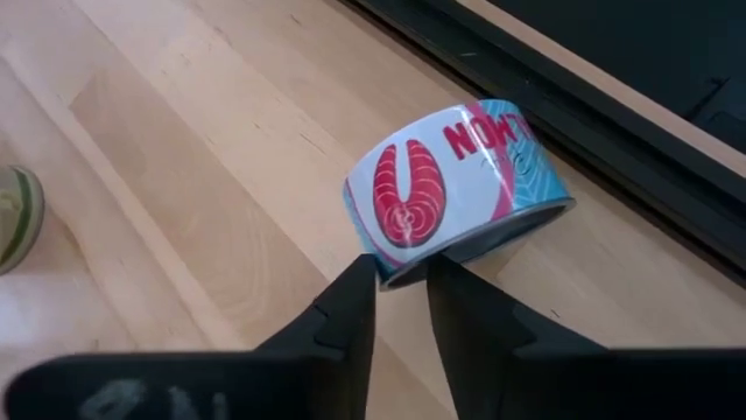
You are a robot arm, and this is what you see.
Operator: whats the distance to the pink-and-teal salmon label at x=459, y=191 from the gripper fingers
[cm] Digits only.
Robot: 3.3
